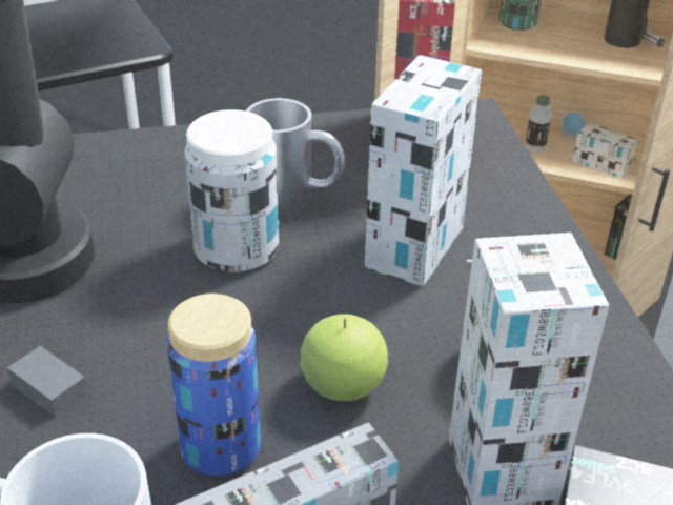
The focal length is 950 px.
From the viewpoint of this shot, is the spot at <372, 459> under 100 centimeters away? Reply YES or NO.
YES
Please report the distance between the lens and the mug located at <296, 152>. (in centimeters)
94.8 centimeters
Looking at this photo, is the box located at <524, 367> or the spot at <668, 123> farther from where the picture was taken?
the spot at <668, 123>
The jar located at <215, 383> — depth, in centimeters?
65.4 centimeters
